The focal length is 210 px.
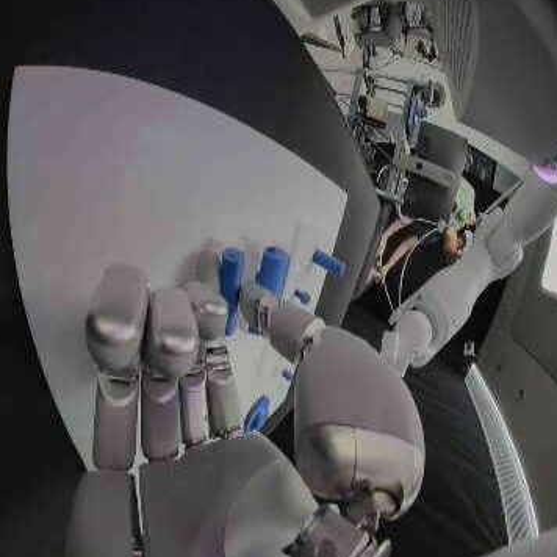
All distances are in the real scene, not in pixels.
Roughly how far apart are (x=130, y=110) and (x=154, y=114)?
0.043 feet

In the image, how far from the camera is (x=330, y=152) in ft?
0.85

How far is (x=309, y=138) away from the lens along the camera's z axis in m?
0.21

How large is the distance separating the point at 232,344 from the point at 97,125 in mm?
182

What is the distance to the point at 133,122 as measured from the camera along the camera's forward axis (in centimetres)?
7.8

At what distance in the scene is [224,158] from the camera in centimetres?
13.2

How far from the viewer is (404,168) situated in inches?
42.76

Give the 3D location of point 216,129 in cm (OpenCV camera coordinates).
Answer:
(-3.7, -7.9, 12.0)

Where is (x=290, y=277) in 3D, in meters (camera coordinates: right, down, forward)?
(0.014, -0.001, 0.253)

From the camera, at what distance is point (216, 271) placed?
0.16 metres

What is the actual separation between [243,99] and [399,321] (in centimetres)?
43.7

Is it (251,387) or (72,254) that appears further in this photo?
(251,387)

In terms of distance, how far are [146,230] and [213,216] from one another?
4.9cm

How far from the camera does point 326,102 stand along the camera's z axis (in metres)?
0.21

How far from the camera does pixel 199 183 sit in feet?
0.40

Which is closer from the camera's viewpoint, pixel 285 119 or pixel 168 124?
pixel 168 124

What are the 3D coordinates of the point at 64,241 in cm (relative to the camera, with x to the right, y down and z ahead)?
(-9.8, -1.8, 6.4)

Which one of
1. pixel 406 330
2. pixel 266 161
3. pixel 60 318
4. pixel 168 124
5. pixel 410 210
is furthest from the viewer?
pixel 410 210

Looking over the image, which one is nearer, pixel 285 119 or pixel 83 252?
pixel 83 252

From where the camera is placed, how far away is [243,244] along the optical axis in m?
0.17

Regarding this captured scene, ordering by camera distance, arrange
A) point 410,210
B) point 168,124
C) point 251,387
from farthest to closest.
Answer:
point 410,210 → point 251,387 → point 168,124

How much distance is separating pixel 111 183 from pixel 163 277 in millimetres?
56

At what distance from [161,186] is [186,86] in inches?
1.97
